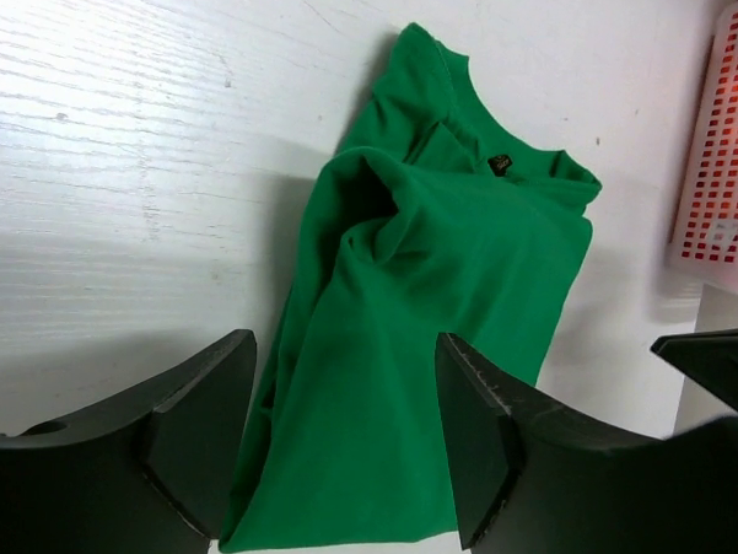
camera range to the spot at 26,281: 5.8 inches
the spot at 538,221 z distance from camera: 10.3 inches
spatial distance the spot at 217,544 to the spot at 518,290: 7.8 inches
